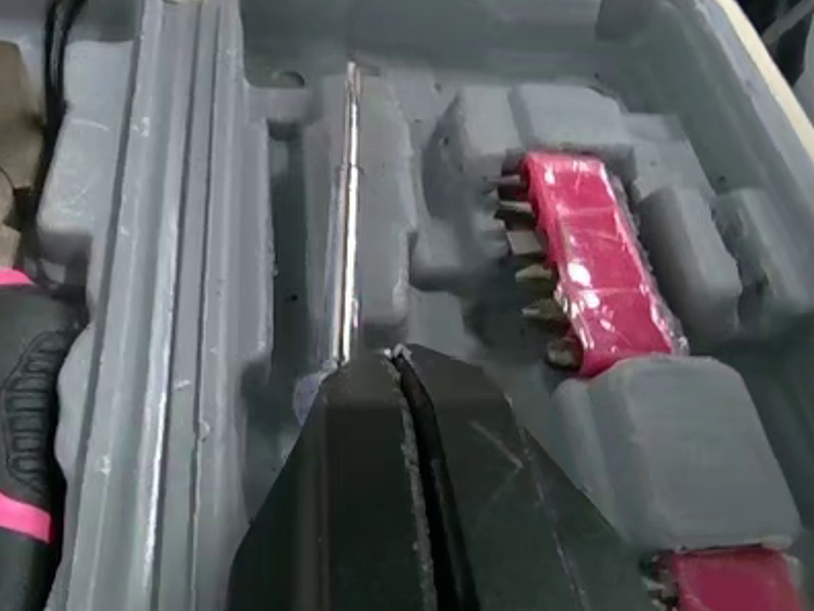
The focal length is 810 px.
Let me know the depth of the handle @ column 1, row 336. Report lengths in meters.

0.119 m

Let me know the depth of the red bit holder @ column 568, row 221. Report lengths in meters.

0.143 m

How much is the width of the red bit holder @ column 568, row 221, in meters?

0.020 m

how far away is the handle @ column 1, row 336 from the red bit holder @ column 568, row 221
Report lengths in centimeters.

9.6 cm

